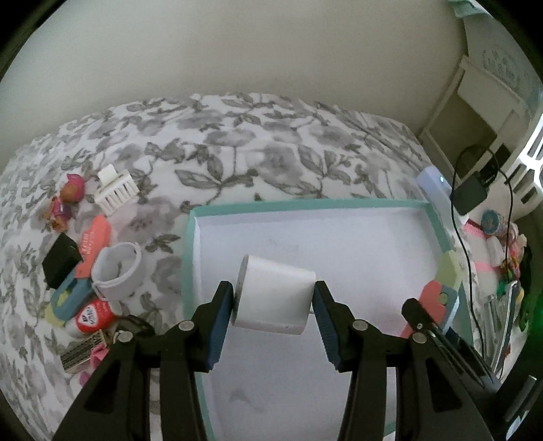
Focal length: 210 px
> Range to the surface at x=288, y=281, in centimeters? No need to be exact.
11cm
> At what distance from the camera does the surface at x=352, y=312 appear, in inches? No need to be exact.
7in
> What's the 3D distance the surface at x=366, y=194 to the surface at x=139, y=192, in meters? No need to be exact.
0.28m
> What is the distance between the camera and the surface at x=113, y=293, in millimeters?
128mm
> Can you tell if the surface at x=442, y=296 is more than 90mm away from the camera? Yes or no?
yes
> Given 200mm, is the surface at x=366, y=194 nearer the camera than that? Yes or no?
no
